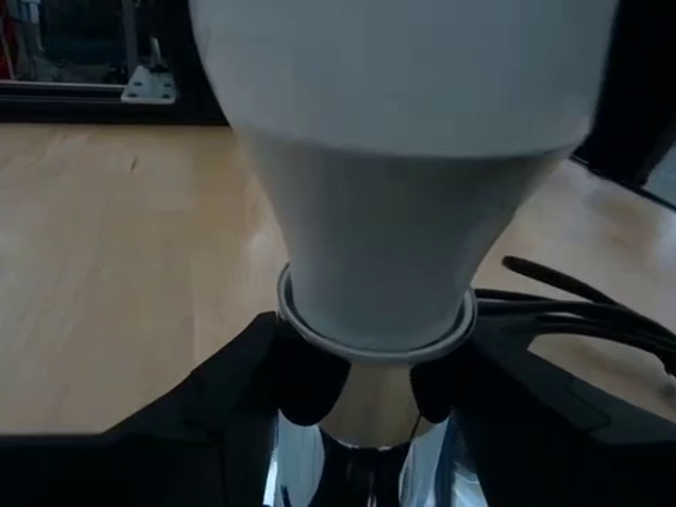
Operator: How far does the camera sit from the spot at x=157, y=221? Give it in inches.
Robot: ~11 in
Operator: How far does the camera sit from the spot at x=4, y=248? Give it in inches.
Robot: ~9 in
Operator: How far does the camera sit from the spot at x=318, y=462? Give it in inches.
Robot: ~4 in
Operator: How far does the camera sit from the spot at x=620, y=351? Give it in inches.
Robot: ~8 in
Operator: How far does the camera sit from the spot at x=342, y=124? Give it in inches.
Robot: ~2 in
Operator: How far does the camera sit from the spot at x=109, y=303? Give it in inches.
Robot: ~8 in
